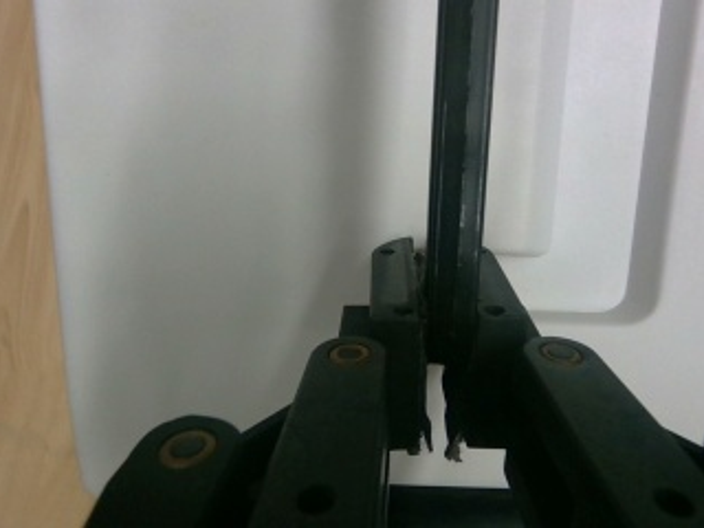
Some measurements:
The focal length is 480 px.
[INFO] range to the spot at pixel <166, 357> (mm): 192
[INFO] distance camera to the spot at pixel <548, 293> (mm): 178
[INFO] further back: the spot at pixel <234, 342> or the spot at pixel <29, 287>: spot at pixel <29, 287>
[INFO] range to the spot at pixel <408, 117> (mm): 168
